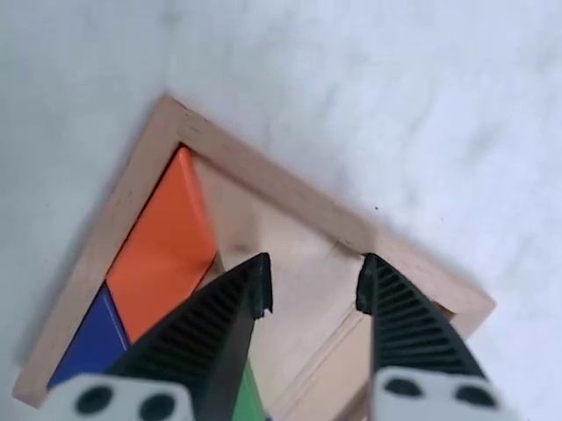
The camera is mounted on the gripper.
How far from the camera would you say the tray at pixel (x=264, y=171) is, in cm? 12.0
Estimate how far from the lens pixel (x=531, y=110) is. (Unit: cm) 11.8
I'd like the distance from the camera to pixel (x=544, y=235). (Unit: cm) 13.1
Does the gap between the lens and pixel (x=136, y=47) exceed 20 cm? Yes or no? No
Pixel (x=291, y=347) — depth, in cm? 14.6
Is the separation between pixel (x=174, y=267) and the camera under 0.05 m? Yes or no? No
